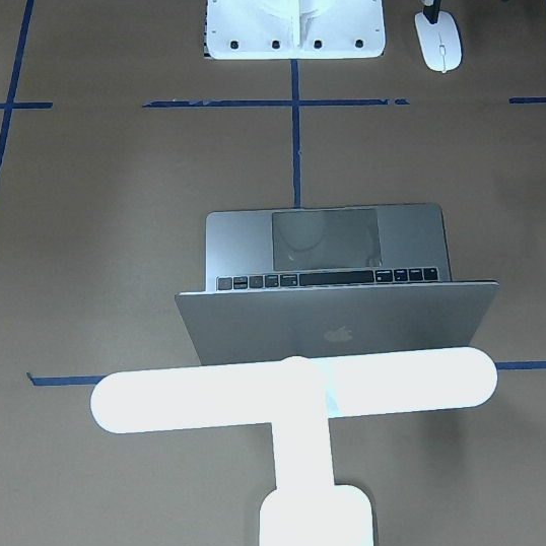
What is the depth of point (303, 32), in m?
1.021
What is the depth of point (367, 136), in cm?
97.8
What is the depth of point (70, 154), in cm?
94.9
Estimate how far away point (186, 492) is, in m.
0.776
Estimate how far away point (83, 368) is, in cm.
82.2
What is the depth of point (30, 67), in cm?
100.4
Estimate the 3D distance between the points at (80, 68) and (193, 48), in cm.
16.3
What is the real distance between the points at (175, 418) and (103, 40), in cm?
76.0
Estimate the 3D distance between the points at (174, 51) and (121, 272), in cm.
35.6
